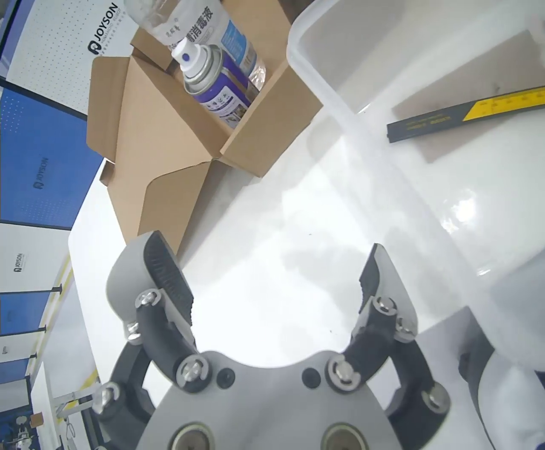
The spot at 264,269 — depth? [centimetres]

22.2 centimetres

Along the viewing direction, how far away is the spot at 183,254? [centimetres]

29.2 centimetres

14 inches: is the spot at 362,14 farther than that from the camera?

no

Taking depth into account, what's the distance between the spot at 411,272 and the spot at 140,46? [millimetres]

479 millimetres

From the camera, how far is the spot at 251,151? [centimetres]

19.3 centimetres

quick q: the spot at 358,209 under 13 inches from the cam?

yes

